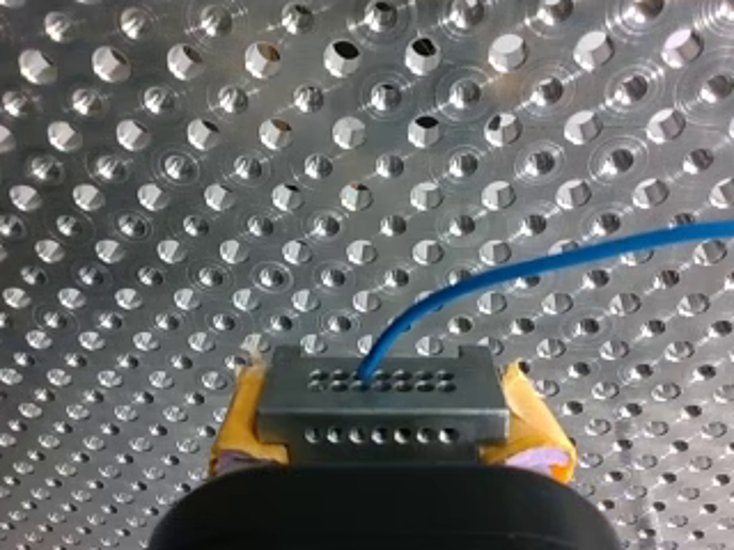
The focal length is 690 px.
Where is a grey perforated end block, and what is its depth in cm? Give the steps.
Position in the image: (416, 415)
Opposite edges: (260, 404), (505, 404)
Span in the image = 505 - 260 = 245 px
True span ≈ 4.0 cm
Depth = focal length · true span / span in the image = 690 · 4.0 / 245 = 11.3 cm
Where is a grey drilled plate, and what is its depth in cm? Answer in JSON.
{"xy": [193, 177], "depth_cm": 19.7}
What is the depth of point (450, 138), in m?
0.18
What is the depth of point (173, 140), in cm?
18.9
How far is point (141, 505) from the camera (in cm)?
31.8
